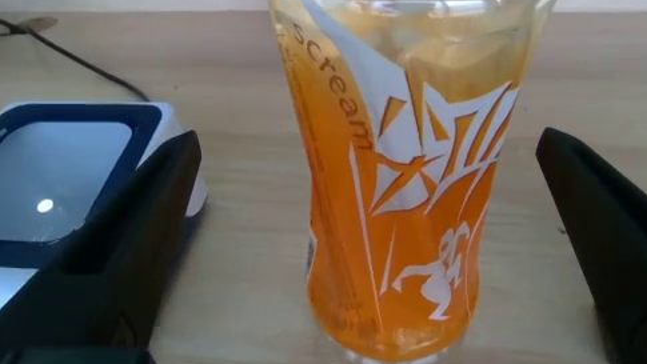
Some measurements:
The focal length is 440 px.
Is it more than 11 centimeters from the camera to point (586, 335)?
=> yes
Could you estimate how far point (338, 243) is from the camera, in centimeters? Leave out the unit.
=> 13.9
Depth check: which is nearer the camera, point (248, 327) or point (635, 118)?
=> point (248, 327)
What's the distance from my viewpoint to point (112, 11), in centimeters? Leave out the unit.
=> 50.4
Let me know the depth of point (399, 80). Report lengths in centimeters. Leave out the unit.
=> 8.7
